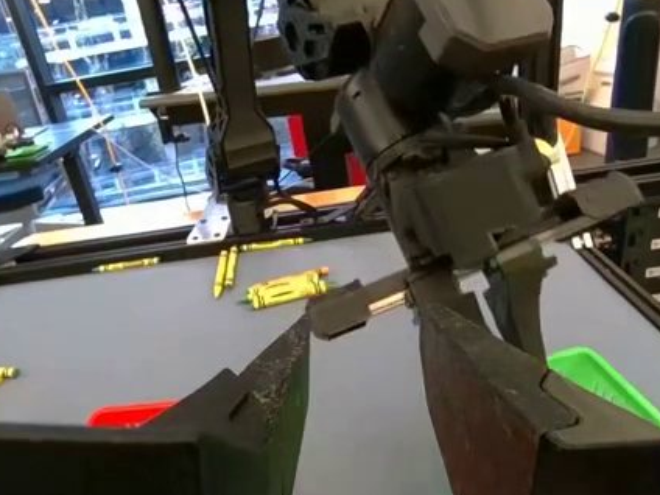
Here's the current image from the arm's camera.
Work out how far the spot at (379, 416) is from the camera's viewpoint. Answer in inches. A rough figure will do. Estimated at 15 in.
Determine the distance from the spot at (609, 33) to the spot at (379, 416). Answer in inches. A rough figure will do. I'd say 112 in.
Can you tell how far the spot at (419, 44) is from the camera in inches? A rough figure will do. It's about 9 in away.
